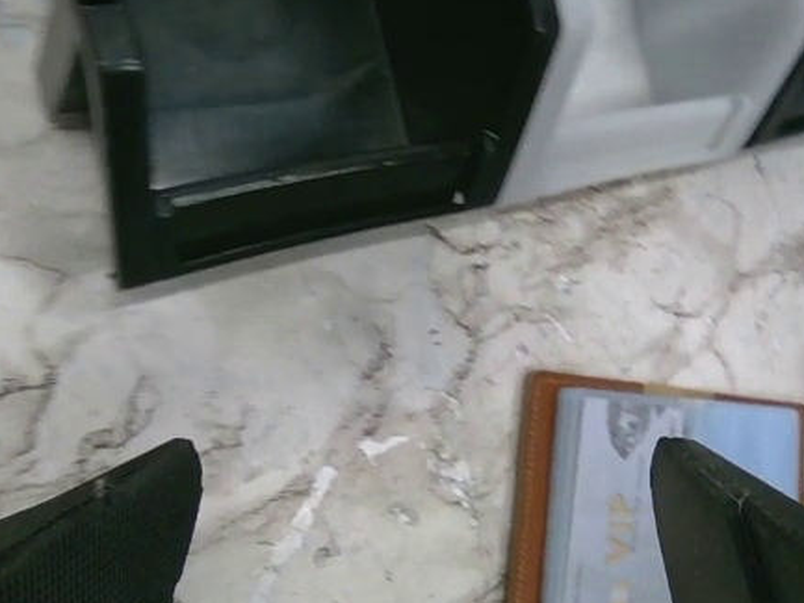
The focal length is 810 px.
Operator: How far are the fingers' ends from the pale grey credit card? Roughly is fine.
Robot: 19cm.
